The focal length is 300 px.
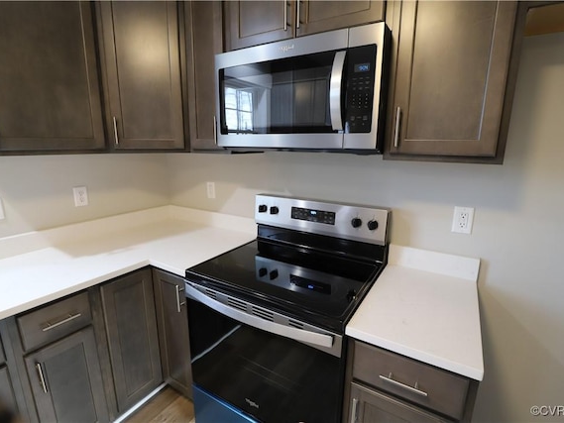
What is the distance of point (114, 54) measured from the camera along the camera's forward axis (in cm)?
140

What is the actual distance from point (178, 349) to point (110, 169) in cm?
116

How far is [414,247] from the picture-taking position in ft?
4.71

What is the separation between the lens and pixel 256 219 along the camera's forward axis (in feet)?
5.86

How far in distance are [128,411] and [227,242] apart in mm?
1038

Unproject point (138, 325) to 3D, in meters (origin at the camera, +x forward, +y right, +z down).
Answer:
(1.50, -0.72, 0.57)

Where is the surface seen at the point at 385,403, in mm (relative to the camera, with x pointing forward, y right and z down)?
(978, 328, 614)

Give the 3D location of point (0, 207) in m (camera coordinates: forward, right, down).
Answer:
(1.44, -1.36, -0.02)

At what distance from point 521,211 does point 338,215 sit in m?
0.73

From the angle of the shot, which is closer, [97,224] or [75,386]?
[75,386]

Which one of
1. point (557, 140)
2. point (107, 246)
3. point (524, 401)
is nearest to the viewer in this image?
point (557, 140)

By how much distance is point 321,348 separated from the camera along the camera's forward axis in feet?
3.37

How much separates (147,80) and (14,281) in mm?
1072

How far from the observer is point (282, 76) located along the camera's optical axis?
1.21 m

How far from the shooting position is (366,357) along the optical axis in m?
0.98

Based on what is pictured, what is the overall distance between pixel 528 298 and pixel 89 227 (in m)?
2.24

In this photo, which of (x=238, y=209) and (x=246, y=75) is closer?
(x=246, y=75)

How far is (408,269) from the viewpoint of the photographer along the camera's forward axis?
56.1 inches

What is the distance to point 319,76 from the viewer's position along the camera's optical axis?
3.72 ft

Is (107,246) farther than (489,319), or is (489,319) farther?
(107,246)

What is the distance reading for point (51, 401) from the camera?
1224 millimetres

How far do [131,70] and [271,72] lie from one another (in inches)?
28.7

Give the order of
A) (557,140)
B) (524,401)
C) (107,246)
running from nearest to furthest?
(557,140)
(524,401)
(107,246)
